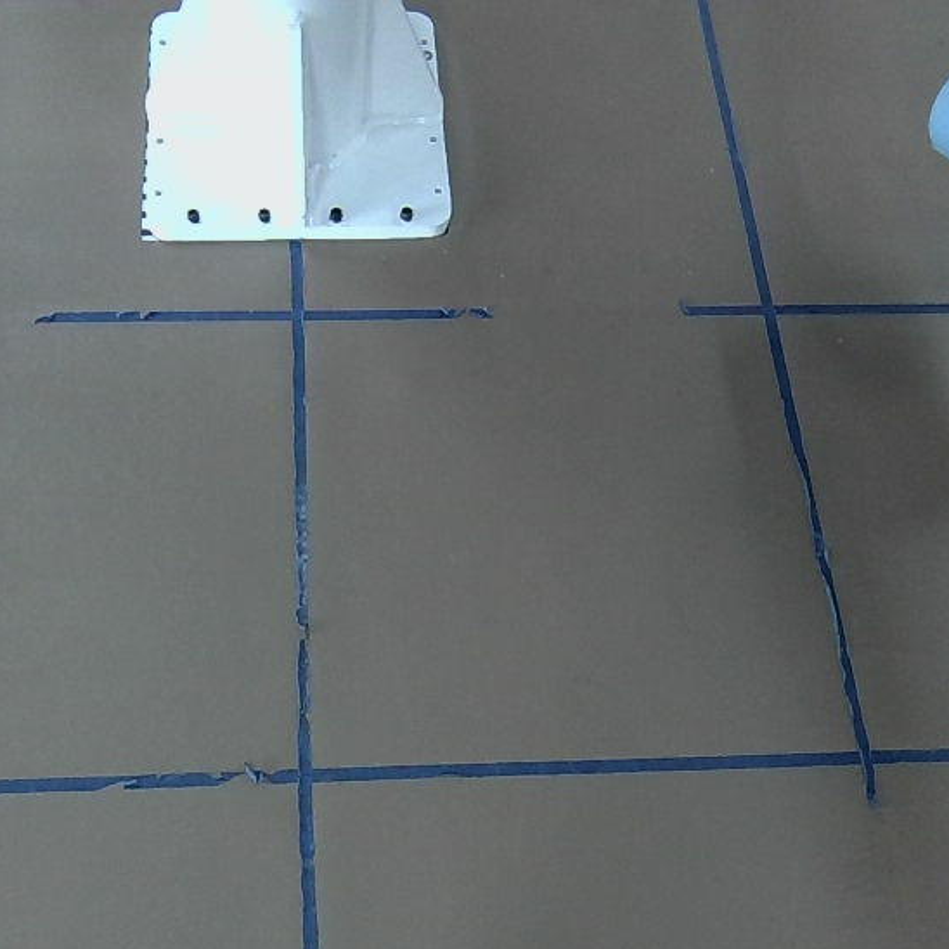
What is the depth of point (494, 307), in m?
1.01
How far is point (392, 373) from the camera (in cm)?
97.4
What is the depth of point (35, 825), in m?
0.81
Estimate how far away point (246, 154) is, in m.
1.04
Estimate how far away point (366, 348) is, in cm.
98.2
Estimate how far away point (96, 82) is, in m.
1.09
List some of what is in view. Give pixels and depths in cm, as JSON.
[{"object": "white pedestal column with base", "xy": [265, 120], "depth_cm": 100.0}]
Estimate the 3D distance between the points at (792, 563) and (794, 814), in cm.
20.1
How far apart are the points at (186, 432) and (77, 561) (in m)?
0.14
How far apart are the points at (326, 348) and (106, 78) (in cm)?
36.1
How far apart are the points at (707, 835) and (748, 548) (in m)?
0.23
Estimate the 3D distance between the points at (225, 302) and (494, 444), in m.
0.26
